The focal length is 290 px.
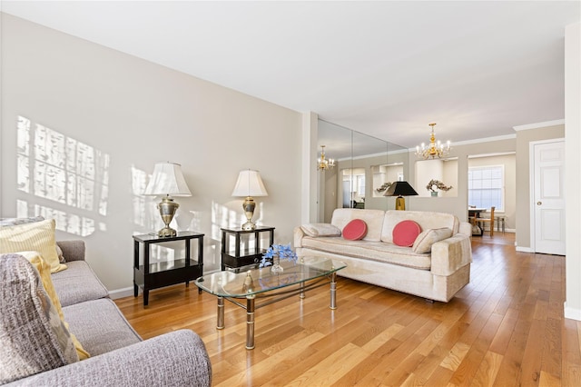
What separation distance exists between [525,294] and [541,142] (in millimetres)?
3691

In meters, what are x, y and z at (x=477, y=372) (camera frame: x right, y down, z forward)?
(1.08, 1.04, 1.67)

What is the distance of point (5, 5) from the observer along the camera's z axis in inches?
88.5

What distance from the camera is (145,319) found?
2.39 metres

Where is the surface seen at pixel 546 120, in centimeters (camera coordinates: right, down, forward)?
(449, -128, 505)

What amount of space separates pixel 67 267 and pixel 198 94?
2.27 metres

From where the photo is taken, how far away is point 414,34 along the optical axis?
2512 mm

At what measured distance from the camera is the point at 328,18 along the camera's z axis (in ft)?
7.63

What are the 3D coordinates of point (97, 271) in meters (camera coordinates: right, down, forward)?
(-1.85, 0.74, 2.76)

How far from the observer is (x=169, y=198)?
3068 mm

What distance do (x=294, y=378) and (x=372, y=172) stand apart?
523 centimetres

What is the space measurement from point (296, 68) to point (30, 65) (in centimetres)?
240

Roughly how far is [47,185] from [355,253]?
9.99ft

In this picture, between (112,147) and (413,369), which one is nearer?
(413,369)

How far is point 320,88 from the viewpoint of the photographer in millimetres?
3730

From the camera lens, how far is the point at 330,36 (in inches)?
101

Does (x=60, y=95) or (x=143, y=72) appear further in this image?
(x=143, y=72)

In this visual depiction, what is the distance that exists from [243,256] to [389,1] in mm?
2826

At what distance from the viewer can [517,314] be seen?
2.50 m

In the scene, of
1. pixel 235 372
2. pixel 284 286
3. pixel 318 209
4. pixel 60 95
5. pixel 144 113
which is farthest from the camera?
pixel 318 209

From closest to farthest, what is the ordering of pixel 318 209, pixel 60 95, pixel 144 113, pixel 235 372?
pixel 235 372 → pixel 60 95 → pixel 144 113 → pixel 318 209

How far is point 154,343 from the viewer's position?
800 millimetres

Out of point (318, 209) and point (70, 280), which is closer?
point (70, 280)
